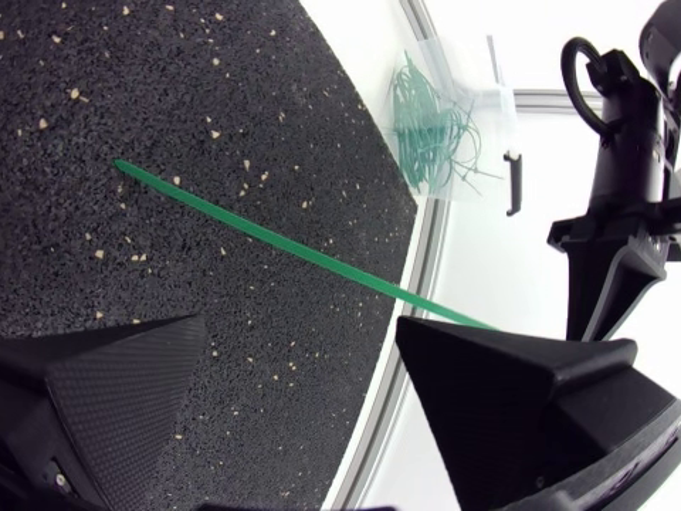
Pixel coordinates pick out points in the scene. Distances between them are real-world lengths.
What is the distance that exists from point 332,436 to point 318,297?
0.190 m

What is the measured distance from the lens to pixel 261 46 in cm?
19.6

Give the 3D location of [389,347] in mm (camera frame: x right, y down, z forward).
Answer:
(81, 148, 505)

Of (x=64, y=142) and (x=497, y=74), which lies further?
(x=497, y=74)

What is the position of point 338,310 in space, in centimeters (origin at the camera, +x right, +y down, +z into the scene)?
(-0.2, 5.5, 32.2)

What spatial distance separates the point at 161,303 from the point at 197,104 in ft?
0.386

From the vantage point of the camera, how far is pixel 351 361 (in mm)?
361

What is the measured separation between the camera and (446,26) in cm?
52.0

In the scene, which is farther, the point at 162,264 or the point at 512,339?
the point at 162,264

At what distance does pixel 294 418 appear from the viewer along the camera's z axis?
276mm

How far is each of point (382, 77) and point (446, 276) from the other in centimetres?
35.9

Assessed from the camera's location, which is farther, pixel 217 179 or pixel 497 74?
pixel 497 74

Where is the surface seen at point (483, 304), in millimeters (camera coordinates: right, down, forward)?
(249, 86, 520)

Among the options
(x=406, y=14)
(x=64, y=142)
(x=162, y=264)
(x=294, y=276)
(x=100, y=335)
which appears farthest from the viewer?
(x=406, y=14)

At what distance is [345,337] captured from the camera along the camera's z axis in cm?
34.2

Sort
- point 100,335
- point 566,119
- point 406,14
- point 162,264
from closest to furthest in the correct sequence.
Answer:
point 100,335 < point 162,264 < point 406,14 < point 566,119

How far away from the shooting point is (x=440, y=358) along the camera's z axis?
75mm

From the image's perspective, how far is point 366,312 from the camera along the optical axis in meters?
0.378

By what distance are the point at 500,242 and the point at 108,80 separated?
604 millimetres

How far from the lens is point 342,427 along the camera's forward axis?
1.198ft

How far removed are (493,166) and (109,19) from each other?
41.1 cm

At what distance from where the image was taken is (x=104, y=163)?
12.0 centimetres

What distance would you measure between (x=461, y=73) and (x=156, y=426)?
1.503ft
